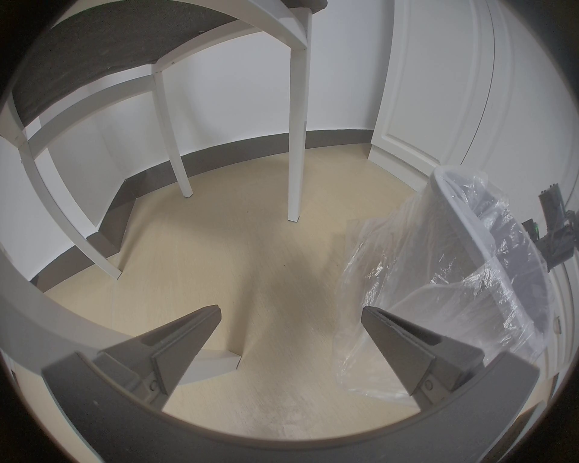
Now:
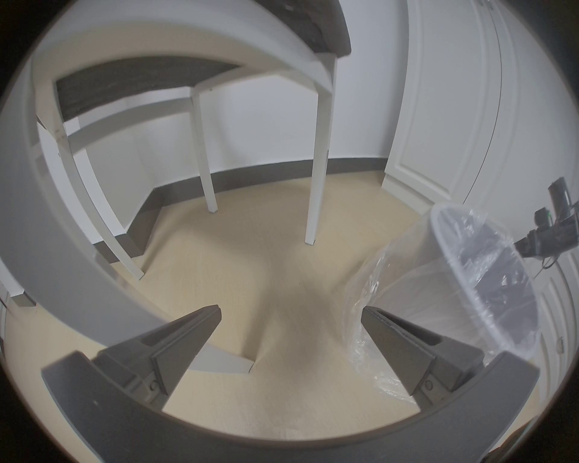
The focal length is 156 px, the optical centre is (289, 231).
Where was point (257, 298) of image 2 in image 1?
[239, 285]
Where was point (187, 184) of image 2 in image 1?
[159, 170]
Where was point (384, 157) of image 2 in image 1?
[370, 129]
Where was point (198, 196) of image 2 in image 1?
[171, 182]
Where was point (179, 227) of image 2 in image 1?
[153, 218]
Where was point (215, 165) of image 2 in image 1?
[185, 146]
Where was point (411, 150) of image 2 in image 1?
[398, 120]
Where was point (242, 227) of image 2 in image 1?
[219, 209]
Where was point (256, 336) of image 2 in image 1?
[241, 328]
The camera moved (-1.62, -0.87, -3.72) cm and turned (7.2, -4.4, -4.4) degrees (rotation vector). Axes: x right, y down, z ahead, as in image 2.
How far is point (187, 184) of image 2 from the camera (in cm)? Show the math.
Same point in image 1: (159, 170)
Lens distortion: too large to triangulate
Estimated depth: about 56.3 cm
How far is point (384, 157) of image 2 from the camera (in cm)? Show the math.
Same point in image 1: (370, 129)
Lens distortion: too large to triangulate
Estimated depth: about 89.9 cm
